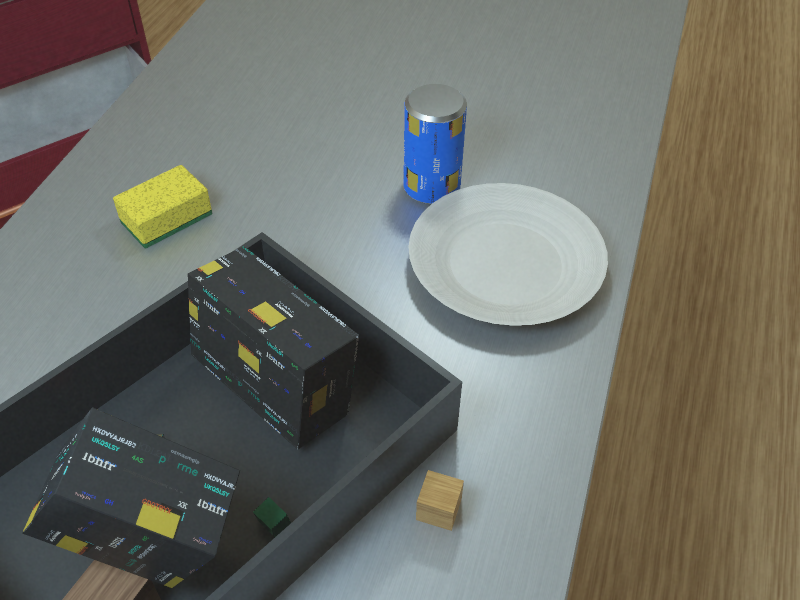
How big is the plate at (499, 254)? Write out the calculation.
True size ≈ 20.6 cm
Edges: (409, 254), (606, 254)
Size in pixels = 606 - 409 = 197 px
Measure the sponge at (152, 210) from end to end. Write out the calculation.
True size ≈ 9.5 cm
Edges: (123, 225), (203, 185)
Size in pixels = sqrt((203 - 123)^2 + (225 - 185)^2) = 89 px
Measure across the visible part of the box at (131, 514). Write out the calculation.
True size ≈ 10.2 cm
Edges: (110, 564), (164, 438)
Size in pixels = sqrt((164 - 110)^2 + (564 - 438)^2) = 137 px
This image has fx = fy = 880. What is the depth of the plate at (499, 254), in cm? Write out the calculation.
Depth = focal length * true size / size in pixels = 880 * 20.6 / 197 = 92.0 cm
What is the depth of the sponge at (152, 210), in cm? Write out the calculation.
Depth = focal length * true size / size in pixels = 880 * 9.5 / 89 = 93.9 cm
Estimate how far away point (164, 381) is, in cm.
82.9
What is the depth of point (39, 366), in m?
0.843
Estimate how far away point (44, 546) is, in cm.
71.9
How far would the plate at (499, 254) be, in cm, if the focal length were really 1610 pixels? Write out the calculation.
Depth = focal length * true size / size in pixels = 1610 * 20.6 / 197 = 168.4 cm
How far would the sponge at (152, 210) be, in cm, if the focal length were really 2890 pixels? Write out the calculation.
Depth = focal length * true size / size in pixels = 2890 * 9.5 / 89 = 308.5 cm
